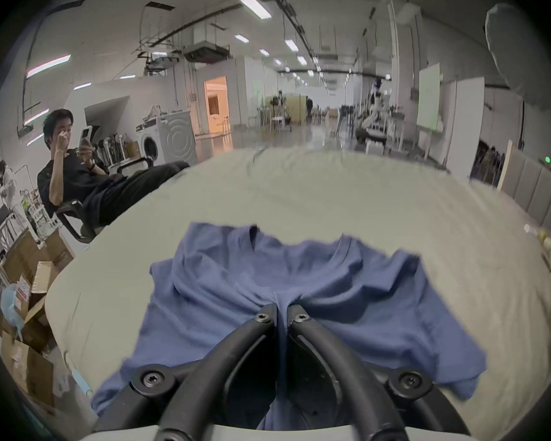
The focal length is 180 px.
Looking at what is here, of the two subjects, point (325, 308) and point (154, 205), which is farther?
point (154, 205)

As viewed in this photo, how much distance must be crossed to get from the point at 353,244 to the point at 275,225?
179mm

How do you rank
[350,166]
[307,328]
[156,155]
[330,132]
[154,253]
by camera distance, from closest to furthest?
[307,328] < [154,253] < [350,166] < [156,155] < [330,132]

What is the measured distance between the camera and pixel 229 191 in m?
0.523

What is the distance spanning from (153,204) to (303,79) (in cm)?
727.6

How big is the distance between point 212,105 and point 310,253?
25.762 feet

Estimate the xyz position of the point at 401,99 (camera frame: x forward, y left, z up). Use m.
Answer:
(3.697, -3.669, 3.624)

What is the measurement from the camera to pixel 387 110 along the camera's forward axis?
2923 millimetres

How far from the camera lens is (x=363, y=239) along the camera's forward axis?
319mm

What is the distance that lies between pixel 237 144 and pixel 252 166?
3.932 metres

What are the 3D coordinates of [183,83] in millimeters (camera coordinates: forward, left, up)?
(5055, 3525, 5244)

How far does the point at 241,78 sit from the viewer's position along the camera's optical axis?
523.1 centimetres

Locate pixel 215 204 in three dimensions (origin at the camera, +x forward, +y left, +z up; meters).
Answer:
(0.463, 0.158, 0.044)

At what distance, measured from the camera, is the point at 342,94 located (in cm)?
530.8

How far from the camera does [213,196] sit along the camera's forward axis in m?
0.504

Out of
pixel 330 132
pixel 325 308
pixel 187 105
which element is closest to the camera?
pixel 325 308

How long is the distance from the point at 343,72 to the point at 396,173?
6.969 metres

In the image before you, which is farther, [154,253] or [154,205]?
[154,205]

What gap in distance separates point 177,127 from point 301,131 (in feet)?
13.381

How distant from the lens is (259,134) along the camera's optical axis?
5.081 m

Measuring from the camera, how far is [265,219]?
393 mm

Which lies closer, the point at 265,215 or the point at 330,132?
the point at 265,215

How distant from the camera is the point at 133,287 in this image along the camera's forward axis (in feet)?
0.802
